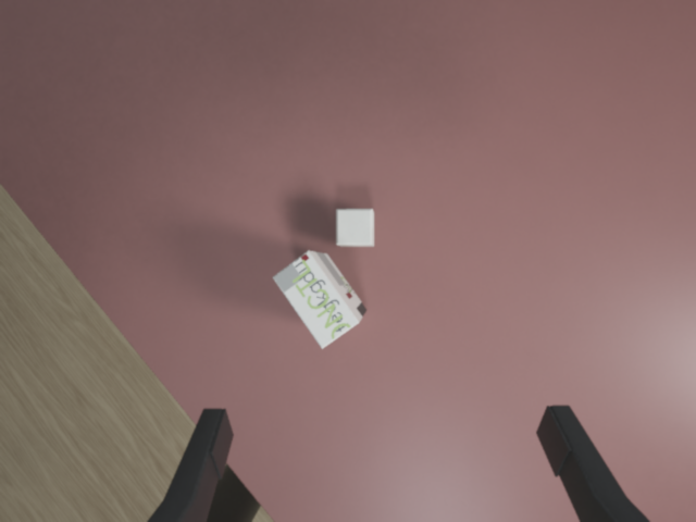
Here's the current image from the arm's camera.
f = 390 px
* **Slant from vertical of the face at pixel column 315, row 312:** 90 deg
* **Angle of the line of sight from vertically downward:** 7 deg
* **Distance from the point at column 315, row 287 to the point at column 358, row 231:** 6.4 cm
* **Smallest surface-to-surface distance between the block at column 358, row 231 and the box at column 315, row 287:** 1.3 cm
